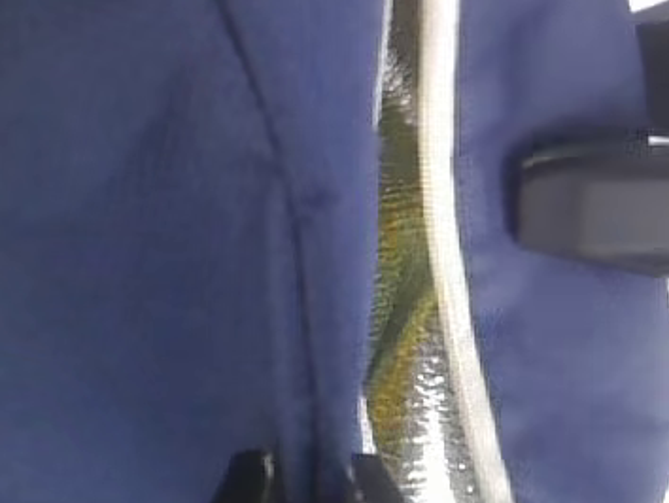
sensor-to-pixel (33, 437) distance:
133 millimeters
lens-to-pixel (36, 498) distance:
133 millimeters
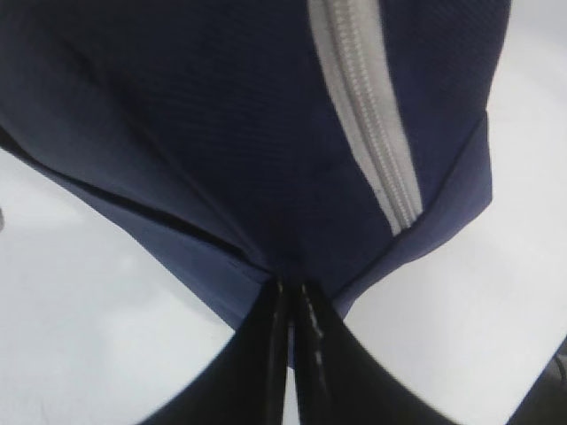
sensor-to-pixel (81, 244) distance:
289 millimeters
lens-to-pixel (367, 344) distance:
270 millimeters
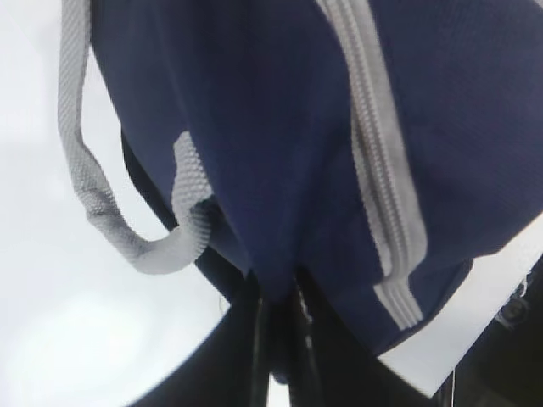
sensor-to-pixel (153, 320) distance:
359 millimeters
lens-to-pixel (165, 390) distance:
65 millimeters
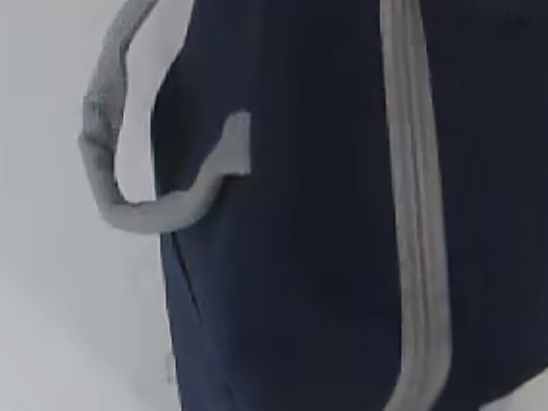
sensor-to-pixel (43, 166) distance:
508 millimeters
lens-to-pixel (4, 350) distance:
475 millimeters
